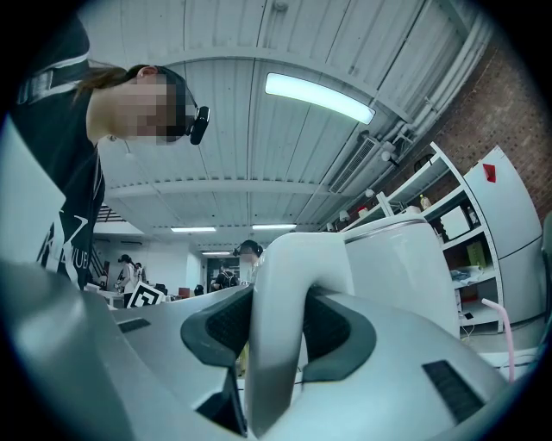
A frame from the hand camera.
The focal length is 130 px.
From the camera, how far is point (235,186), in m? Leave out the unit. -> 2.314
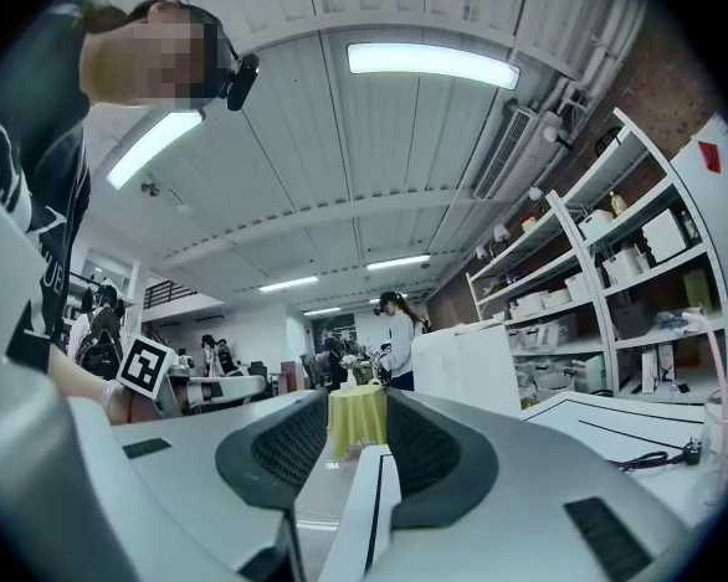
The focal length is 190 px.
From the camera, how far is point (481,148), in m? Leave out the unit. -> 1.663
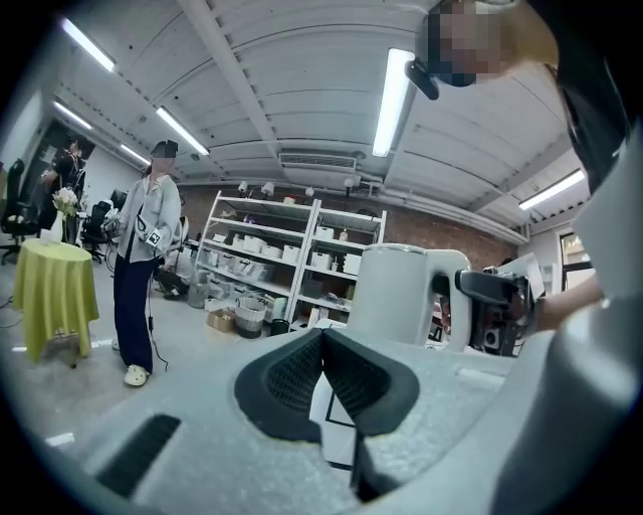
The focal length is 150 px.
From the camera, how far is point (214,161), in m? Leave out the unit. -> 3.010
